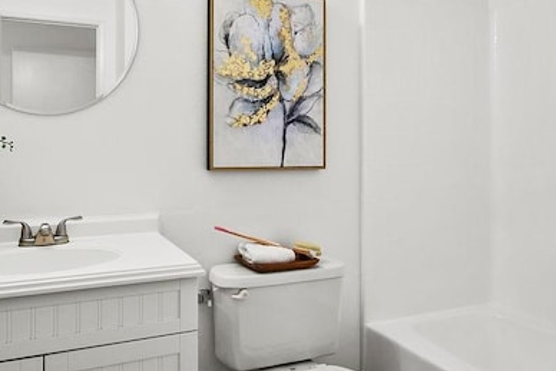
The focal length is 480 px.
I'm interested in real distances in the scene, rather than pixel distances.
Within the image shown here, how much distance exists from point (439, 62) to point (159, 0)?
132cm

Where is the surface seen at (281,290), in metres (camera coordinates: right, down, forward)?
(0.01, 0.37, 1.72)

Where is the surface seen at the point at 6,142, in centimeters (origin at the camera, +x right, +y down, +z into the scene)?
(-89, -14, 147)

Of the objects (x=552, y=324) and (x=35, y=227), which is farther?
(x=552, y=324)

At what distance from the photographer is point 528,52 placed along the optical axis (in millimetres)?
2277

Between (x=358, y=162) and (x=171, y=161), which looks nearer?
(x=171, y=161)

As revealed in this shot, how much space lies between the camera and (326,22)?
2024mm

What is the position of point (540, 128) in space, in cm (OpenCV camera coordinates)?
(115, -26, 225)

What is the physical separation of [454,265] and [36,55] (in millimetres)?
2022

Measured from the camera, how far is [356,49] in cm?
211

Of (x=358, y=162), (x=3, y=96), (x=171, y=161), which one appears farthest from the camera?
(x=358, y=162)

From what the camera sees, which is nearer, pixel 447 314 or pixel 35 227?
pixel 35 227

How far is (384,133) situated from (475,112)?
554 millimetres

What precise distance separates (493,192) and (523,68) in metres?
0.60

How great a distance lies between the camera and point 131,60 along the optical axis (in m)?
1.63

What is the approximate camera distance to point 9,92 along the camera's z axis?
1.47 metres

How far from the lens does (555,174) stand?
2.21 metres

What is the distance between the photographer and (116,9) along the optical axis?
1.61m

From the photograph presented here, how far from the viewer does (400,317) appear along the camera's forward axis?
224 cm

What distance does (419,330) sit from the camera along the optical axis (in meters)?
2.19

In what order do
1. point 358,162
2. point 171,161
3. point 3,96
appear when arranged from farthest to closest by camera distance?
point 358,162
point 171,161
point 3,96

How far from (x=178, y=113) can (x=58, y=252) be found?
0.65 m

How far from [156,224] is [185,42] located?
2.23 ft
